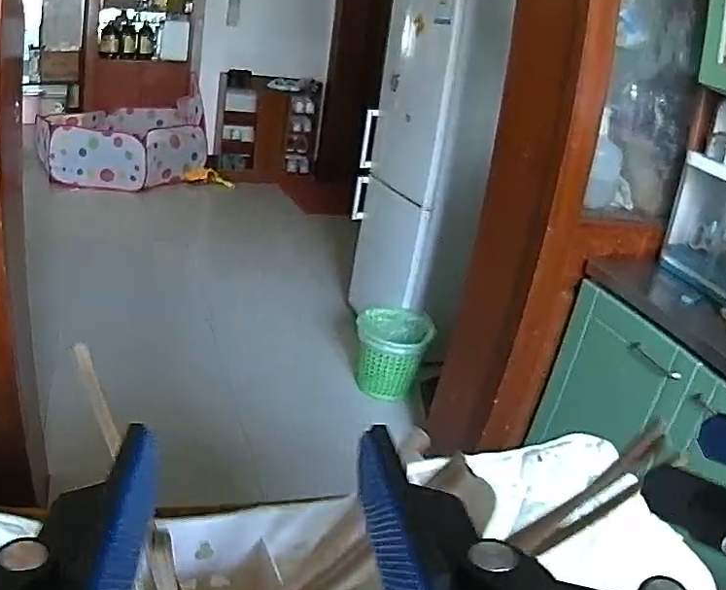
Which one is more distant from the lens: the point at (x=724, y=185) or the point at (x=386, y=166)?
The point at (x=386, y=166)
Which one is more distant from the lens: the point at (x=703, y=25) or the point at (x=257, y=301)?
The point at (x=257, y=301)
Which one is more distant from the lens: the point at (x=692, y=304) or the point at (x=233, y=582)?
The point at (x=692, y=304)
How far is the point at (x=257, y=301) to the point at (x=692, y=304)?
1.81 m
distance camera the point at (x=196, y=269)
2.73 m
